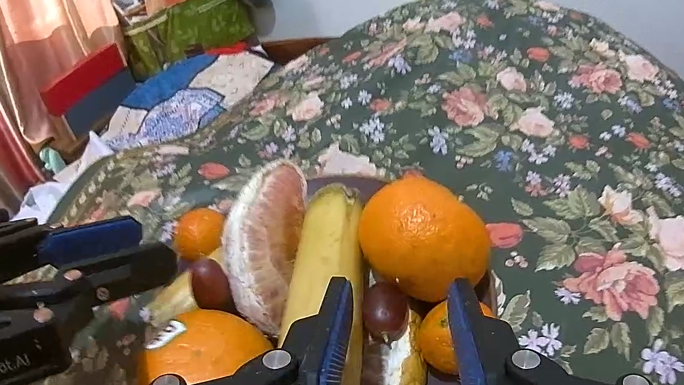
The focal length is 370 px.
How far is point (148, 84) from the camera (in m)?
0.790
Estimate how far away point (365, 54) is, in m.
0.479
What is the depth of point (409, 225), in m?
0.155
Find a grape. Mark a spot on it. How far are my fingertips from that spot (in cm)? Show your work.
Where the fingertips would meet: pixel (400, 302), depth ≈ 12.9 cm
Grape: pixel (385, 315), depth ≈ 15.2 cm
Ahead = object depth - fingertip depth = 15.2 - 12.9 = 2.3 cm
Right of the fingertips ≈ -0.6 cm
Down from the fingertips ≈ 1.2 cm
Total distance = √(ahead² + right² + down²) = √(2.3² + (-0.6)² + 1.2²) = 2.7 cm
